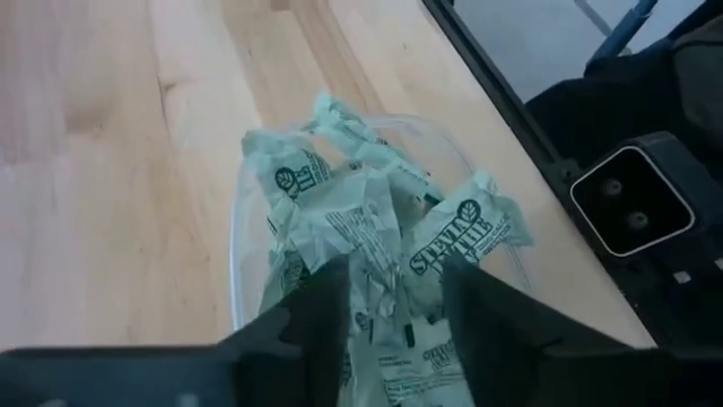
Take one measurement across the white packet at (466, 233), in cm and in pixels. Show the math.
Real size: about 4.6 cm
Opposite edges: (403, 278), (513, 200)
Size in the image = sqrt((513 - 403)^2 + (278 - 200)^2) = 135 px
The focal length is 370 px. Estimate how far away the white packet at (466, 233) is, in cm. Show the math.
Distance from the camera = focal length * real size / size in the image = 370 * 4.6 / 135 = 12.6 cm
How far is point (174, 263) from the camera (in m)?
0.16
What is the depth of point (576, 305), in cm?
17.6
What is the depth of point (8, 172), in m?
0.16
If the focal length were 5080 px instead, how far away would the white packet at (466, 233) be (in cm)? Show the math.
Distance from the camera = focal length * real size / size in the image = 5080 * 4.6 / 135 = 173.1 cm
